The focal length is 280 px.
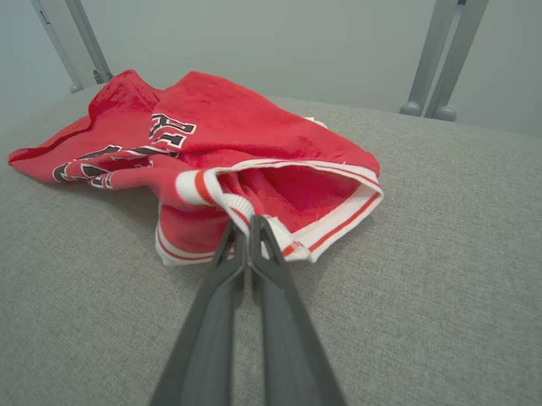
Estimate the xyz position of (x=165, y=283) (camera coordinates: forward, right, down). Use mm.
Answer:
(201, -79, 60)

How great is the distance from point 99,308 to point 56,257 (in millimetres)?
76

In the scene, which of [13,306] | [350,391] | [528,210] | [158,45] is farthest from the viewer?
[158,45]

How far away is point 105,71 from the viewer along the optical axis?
914 mm

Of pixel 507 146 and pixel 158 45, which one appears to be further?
pixel 158 45

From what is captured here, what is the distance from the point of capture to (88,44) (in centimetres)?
84.3

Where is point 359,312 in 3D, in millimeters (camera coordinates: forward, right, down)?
(183, 55, 69)

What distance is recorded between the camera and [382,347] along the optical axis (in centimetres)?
16.9

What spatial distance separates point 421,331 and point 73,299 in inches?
9.58

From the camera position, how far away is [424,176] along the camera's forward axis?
266mm

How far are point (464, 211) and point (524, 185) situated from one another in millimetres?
75

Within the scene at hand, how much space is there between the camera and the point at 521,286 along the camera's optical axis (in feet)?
0.631

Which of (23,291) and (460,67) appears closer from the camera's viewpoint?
(23,291)

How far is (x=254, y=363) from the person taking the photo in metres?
0.164

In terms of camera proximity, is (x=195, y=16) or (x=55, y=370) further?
(x=195, y=16)

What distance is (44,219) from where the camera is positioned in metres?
0.253

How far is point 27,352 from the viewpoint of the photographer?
0.177m

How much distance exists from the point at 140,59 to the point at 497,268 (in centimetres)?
98.5

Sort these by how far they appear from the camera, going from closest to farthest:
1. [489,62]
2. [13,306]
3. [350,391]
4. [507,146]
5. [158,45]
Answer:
[350,391]
[13,306]
[507,146]
[489,62]
[158,45]

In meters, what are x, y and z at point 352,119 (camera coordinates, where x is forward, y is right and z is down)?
(0.354, 0.099, -0.103)

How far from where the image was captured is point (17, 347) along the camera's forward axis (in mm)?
180

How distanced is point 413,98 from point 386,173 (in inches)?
18.16

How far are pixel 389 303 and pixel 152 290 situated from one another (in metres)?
0.163
